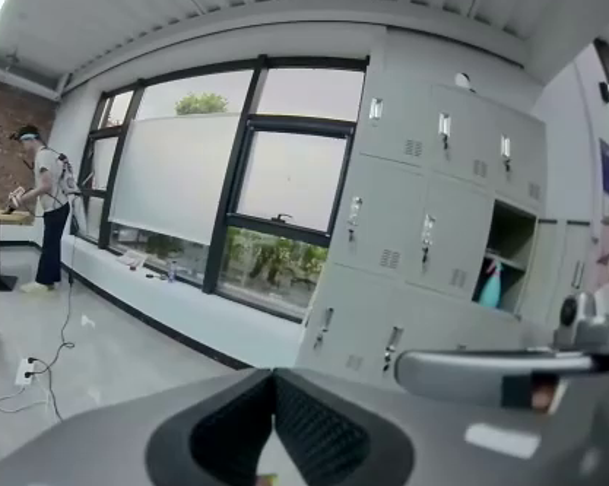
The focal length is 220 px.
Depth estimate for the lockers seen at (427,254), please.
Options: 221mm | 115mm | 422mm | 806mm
806mm
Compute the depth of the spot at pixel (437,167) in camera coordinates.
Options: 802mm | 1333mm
802mm
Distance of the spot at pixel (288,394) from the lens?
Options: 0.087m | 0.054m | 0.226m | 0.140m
0.087m
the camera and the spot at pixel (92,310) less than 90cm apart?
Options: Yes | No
No
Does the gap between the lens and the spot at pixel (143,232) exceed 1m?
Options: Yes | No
Yes
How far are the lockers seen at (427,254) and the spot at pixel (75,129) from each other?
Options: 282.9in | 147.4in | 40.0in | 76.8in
147.4in
